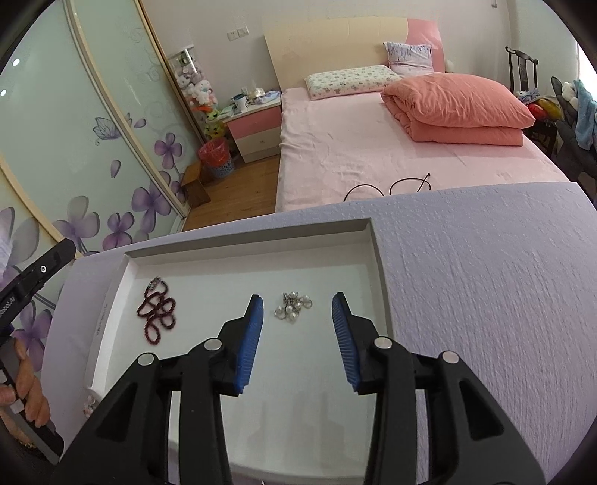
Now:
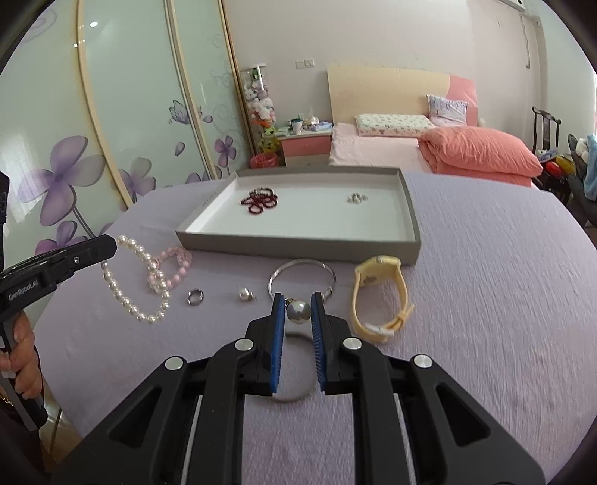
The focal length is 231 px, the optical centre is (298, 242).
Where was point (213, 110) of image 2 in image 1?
[145, 111]
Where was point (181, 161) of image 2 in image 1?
[120, 181]
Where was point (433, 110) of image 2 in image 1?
[393, 58]
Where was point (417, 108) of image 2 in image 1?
[374, 58]
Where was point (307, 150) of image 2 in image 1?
[257, 127]
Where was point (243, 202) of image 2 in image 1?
[139, 313]
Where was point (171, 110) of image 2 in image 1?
[96, 129]
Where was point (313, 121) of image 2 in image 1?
[259, 93]
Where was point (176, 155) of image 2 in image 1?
[113, 176]
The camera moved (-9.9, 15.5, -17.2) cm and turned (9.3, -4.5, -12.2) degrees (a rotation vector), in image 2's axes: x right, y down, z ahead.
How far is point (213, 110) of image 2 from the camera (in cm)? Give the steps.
Same point in image 1: (145, 111)
Lens distortion: too large to triangulate
Estimated depth ≈ 156.9 cm
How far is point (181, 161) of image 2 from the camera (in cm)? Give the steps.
Same point in image 1: (120, 181)
Lens distortion: too large to triangulate
Estimated depth ≈ 132.8 cm
